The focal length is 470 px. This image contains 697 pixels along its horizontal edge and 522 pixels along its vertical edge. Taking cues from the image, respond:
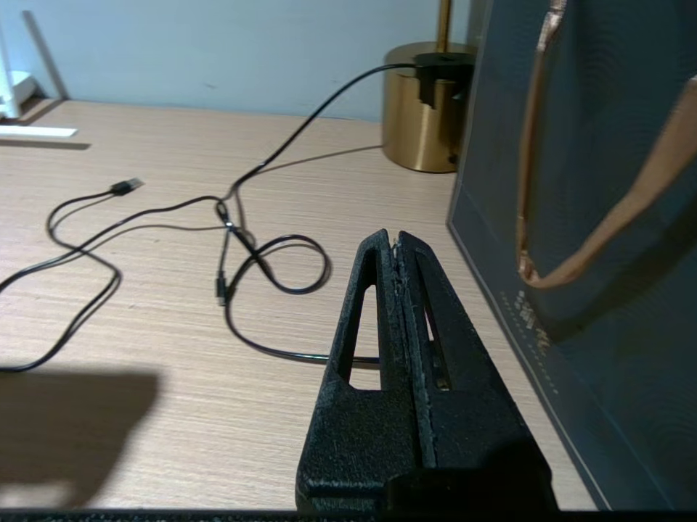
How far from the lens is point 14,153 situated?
576 mm

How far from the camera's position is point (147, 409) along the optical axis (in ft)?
1.086

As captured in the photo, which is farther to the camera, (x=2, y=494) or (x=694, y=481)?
(x=2, y=494)

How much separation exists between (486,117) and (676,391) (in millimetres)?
232

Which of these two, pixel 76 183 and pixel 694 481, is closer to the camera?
pixel 694 481

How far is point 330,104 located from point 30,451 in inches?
20.41

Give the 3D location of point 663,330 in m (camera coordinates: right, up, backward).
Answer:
(0.150, -0.033, -0.218)

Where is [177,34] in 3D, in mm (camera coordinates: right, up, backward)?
(-222, 295, -609)

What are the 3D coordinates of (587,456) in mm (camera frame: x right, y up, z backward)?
(153, -125, -294)

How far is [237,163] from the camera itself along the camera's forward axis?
0.570 meters

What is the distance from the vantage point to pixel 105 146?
1.941 ft

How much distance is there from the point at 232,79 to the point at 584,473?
603 mm

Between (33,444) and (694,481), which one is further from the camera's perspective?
(33,444)

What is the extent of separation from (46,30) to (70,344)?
19.20 inches

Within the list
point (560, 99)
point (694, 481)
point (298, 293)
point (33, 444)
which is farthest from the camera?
point (298, 293)

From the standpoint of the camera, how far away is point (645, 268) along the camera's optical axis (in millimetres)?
224

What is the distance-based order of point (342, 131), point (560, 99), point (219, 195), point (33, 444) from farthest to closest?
1. point (342, 131)
2. point (219, 195)
3. point (33, 444)
4. point (560, 99)

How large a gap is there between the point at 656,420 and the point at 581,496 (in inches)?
3.79

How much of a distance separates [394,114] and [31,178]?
425 mm

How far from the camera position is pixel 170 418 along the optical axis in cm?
32.6

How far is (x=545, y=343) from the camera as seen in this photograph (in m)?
0.332

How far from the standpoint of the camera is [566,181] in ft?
0.885

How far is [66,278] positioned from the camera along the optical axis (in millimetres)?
423
